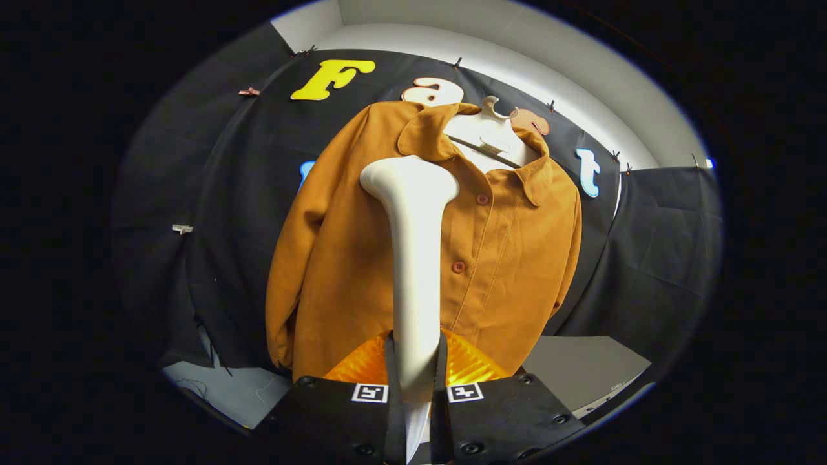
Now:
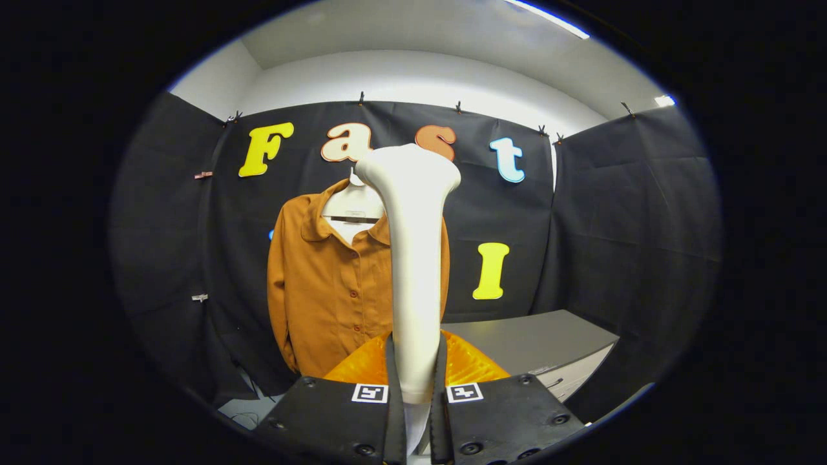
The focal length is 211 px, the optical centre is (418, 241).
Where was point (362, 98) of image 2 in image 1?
[458, 63]
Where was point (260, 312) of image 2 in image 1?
[249, 267]
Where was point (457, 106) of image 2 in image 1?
[551, 104]
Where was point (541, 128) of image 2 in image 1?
[616, 153]
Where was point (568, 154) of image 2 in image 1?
[635, 186]
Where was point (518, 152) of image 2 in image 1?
[597, 168]
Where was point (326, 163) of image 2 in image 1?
hidden
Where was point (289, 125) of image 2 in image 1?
[371, 63]
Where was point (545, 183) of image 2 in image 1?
[610, 208]
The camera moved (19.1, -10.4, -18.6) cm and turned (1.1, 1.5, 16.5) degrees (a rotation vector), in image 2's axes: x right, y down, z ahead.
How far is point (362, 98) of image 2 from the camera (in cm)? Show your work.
In image 1: (458, 63)
Lens distortion: too large to triangulate
Depth by eye ≈ 81.6 cm
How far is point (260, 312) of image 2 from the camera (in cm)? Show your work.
In image 1: (249, 267)
Lens distortion: too large to triangulate
Depth by eye ≈ 73.6 cm
